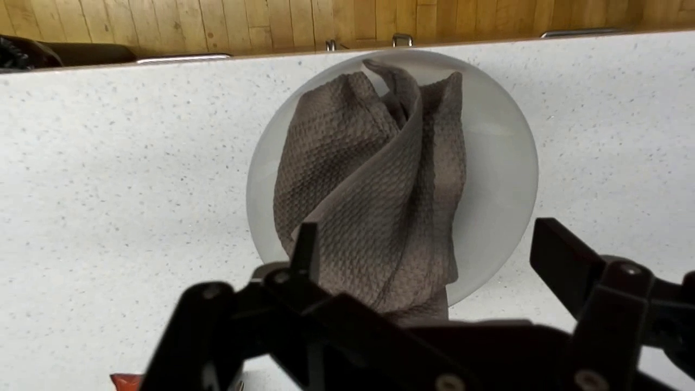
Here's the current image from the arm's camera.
What's the depth to the spot at pixel (159, 134) in millimetres? Digits only. 317
Point to a bowl, then give the depth in millimetres. Answer NOT_FOUND if you can't see it. (497, 189), 303 millimetres
please estimate depth for the spot at pixel (36, 145)
Answer in millimetres. Digits only. 308
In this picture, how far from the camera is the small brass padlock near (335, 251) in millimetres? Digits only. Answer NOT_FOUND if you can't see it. NOT_FOUND
